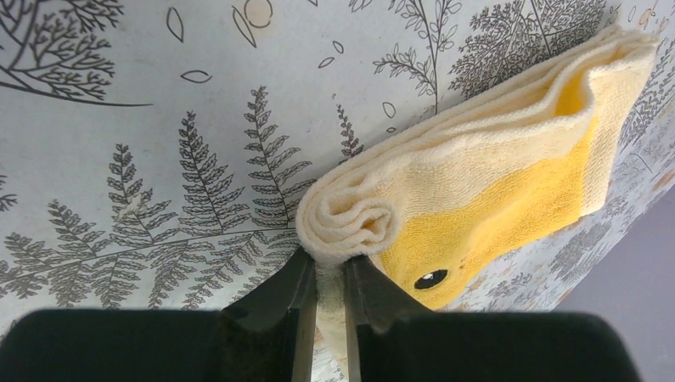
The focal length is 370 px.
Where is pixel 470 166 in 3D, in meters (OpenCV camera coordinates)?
(0.053, -0.010, 0.145)

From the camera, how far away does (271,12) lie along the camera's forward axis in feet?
0.291

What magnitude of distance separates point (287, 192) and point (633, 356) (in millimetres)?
780

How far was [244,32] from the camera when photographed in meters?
0.088

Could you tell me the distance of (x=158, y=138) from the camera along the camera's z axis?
0.091 metres

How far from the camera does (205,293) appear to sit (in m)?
0.133

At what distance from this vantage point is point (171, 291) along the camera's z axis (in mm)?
123

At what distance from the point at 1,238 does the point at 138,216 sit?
29 mm

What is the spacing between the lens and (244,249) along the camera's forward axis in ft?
0.430

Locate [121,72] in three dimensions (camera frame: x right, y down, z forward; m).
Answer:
(-0.047, -0.026, 0.079)

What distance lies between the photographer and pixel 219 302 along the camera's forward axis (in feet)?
0.461

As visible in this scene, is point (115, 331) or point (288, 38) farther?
point (288, 38)

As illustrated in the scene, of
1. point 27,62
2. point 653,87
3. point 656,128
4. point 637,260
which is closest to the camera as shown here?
point 27,62

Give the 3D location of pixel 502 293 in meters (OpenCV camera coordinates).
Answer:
(0.171, 0.107, 0.377)

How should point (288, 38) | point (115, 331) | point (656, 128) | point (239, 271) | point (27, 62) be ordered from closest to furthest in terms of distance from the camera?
point (115, 331) < point (27, 62) < point (288, 38) < point (239, 271) < point (656, 128)

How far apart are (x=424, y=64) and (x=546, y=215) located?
0.134 metres

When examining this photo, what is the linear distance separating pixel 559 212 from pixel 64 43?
229mm

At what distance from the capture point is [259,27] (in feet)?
0.293

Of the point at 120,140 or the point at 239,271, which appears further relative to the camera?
the point at 239,271

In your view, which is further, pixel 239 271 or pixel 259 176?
pixel 239 271

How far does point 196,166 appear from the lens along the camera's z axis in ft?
0.333

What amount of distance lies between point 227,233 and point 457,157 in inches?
3.46
